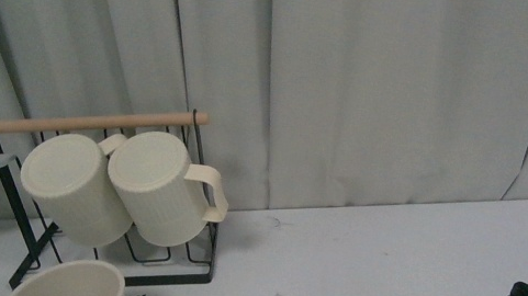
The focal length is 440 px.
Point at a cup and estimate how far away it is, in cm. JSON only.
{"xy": [157, 183], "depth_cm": 39.4}
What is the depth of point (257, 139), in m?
0.55
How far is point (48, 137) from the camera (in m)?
0.51
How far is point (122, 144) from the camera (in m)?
0.41
